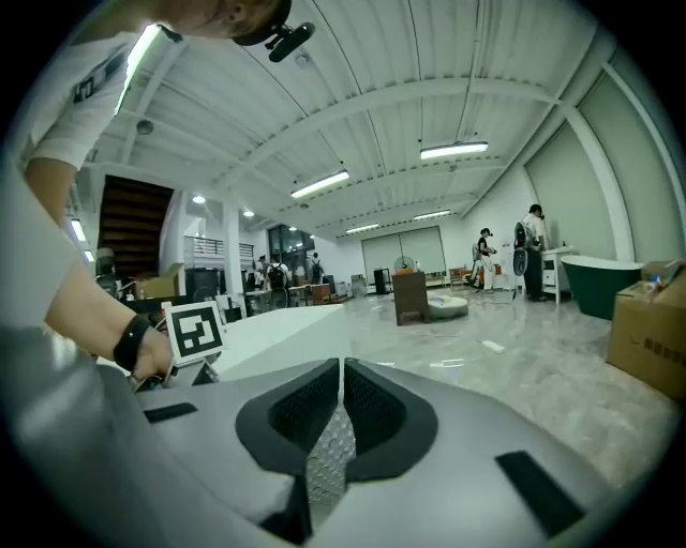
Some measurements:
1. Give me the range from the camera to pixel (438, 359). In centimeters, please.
Depth: 121cm.
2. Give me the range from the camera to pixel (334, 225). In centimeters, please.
Depth: 544cm.
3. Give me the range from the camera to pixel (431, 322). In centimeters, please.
Depth: 223cm.
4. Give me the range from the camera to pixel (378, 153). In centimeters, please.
Depth: 247cm.
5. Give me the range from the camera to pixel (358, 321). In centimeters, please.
Depth: 302cm.
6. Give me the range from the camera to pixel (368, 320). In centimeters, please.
Depth: 298cm.
